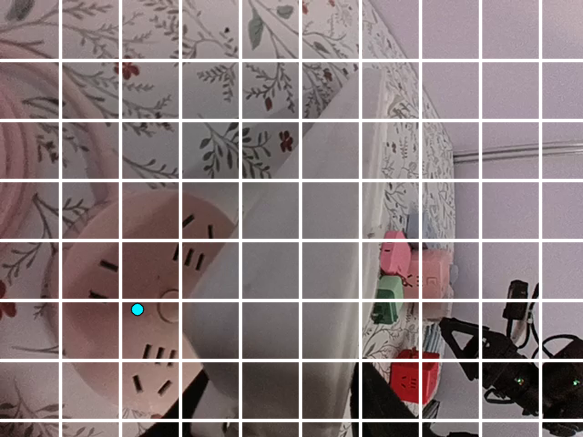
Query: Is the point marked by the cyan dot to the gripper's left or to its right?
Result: left
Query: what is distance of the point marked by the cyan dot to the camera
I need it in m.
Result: 0.109
